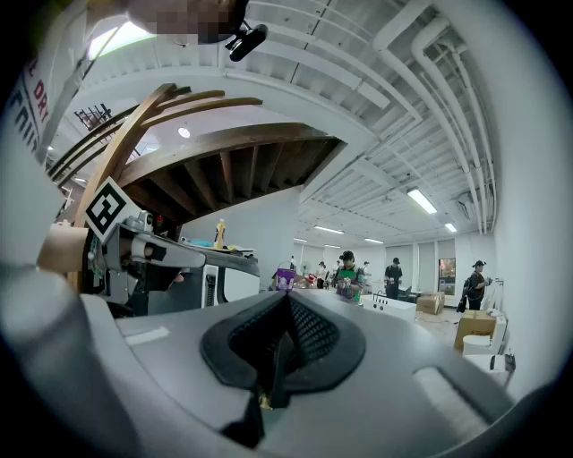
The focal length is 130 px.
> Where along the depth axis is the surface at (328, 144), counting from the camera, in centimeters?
roughly 153.6 cm
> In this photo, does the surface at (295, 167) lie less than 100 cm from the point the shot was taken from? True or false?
false
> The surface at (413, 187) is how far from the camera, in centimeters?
roughly 154.7 cm
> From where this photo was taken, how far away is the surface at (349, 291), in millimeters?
roughly 1886 mm
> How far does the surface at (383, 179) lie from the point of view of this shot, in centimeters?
roughly 178.9 cm
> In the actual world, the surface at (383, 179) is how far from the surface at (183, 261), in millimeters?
roughly 2413 mm
